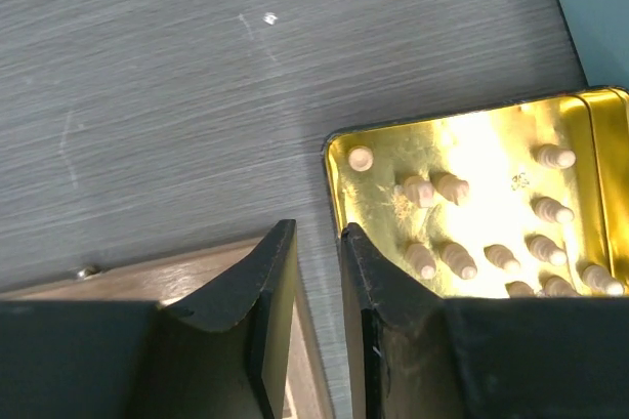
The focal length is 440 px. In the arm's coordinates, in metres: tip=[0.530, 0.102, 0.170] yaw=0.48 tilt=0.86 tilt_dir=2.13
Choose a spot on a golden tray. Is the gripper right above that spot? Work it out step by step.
Golden tray: pixel (481, 144)
Where the gripper would land: (334, 207)
Offset right in the image ≈ 0.094 m
Offset up in the image ≈ 0.038 m
Image right, in the arm's axes = (cos(yaw), sin(yaw)) = (cos(0.48), sin(0.48)) = (0.887, 0.462)
Image up, in the arm's axes = (-sin(yaw), cos(yaw)) = (-0.462, 0.887)
Move = offset right × image right + offset up × image up = 0.094 × (0.887, 0.462) + 0.038 × (-0.462, 0.887) = (0.066, 0.077) m
Goal = tip + move = (0.530, 0.102) + (0.066, 0.077) = (0.596, 0.179) m
Length of the move = √(0.066² + 0.077²) = 0.101 m
Lined up (within 0.02 m)? 0.101 ≥ 0.02, so no
